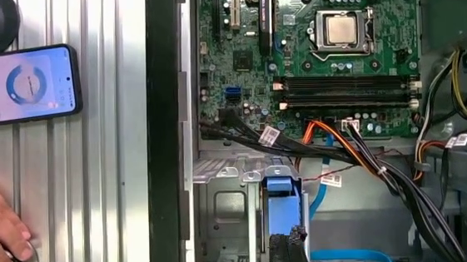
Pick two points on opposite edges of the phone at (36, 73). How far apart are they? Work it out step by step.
Actual size ≈ 7.7 cm
Endpoints: (34, 49), (40, 117)
Size in the image = √((40 − 34)² + (117 − 49)²) = 68 px
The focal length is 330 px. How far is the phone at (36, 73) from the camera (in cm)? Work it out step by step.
Depth = focal length × actual size ÷ size in the image = 330 × 7.7 ÷ 68 = 37.4 cm
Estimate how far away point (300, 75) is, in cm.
36.3
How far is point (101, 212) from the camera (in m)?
0.375
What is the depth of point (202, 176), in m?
0.230
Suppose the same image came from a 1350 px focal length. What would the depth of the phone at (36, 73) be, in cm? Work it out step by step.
Depth = focal length × actual size ÷ size in the image = 1350 × 7.7 ÷ 68 = 152.9 cm
